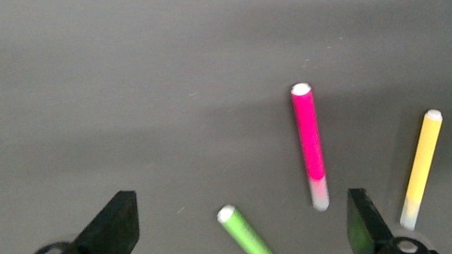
Operator: Which direction, left or right, in the image should the pink marker near (302,91) be carried to place it onto the yellow marker near (432,119)?
Robot: right
Operator: Pushing the pink marker near (302,91) from its right side in the image, would it travel toward the edge or the middle of the photo?
Robot: the middle
Operator: Of two statements, 'the yellow marker near (432,119) is left of the centre' and 'the yellow marker near (432,119) is right of the centre', which is true, the first or the second?
Robot: the second
